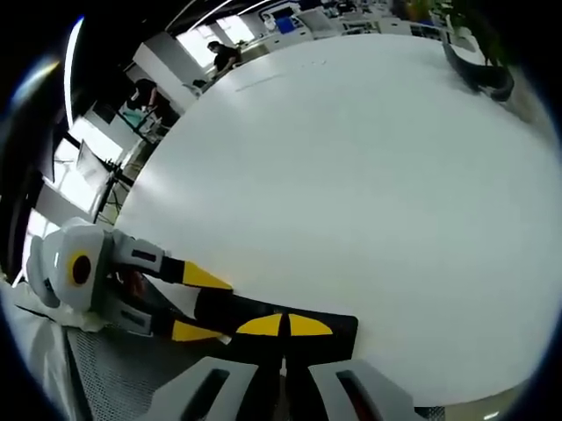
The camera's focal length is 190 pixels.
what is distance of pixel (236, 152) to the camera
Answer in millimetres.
279 millimetres
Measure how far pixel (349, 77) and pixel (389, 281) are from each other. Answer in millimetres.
363 millimetres
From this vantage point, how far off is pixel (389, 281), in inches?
4.6 inches
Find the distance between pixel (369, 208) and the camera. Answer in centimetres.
14.8 centimetres
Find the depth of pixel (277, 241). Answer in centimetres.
17.4 centimetres
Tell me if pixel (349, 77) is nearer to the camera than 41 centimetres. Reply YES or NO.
YES
